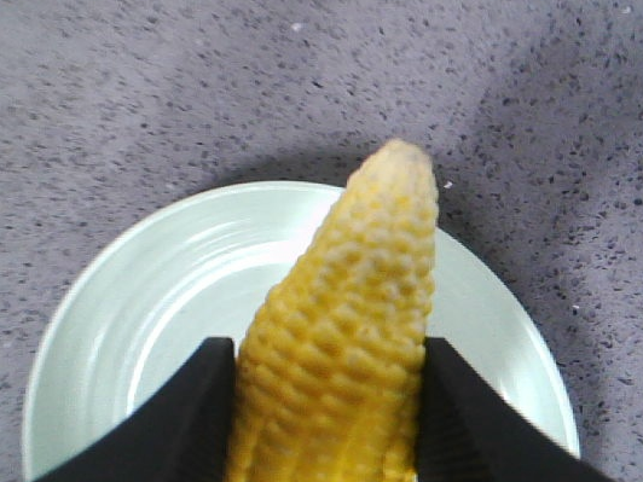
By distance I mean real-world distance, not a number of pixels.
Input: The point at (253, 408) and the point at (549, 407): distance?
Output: 0.115 metres
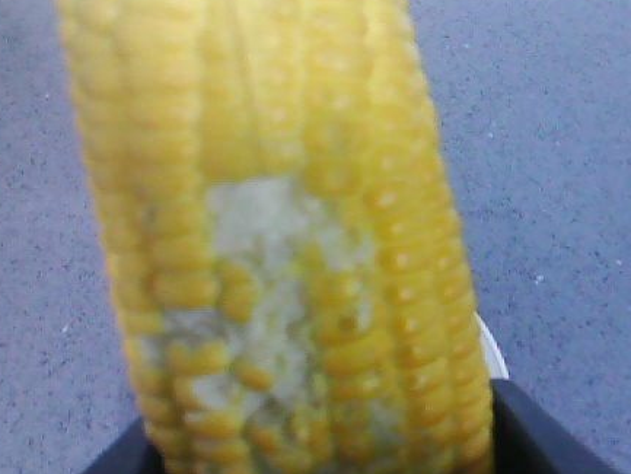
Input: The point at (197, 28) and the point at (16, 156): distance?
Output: 0.481 metres
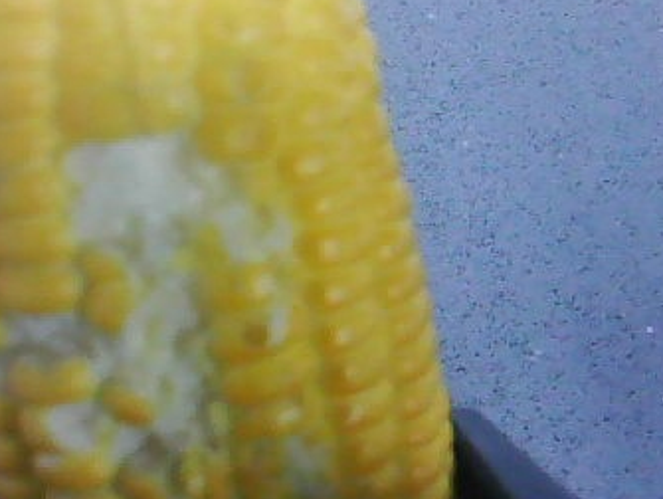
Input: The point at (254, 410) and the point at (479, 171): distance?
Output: 0.423 metres
